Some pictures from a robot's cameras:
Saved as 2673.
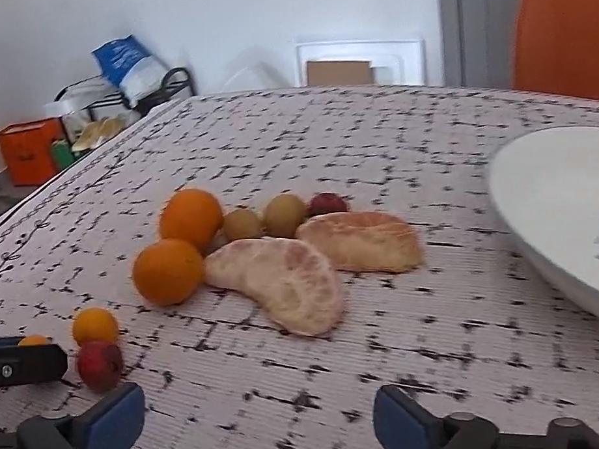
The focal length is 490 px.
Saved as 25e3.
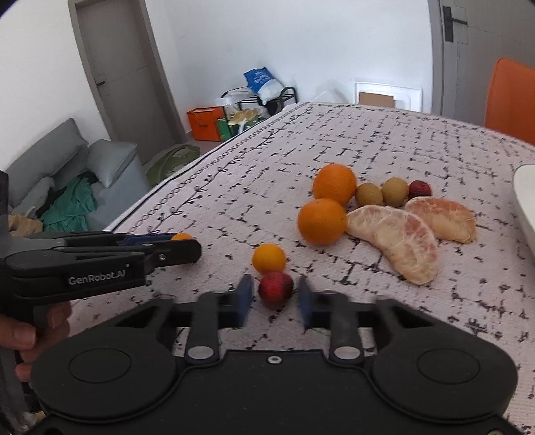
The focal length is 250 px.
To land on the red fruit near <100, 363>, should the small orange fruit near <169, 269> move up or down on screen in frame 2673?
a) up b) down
b
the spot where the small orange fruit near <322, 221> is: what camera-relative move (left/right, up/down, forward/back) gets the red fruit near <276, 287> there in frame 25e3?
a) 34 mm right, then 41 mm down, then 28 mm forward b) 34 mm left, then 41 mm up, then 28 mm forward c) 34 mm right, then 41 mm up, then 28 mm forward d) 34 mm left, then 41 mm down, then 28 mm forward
c
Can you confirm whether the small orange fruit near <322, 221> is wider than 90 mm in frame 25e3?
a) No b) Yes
a
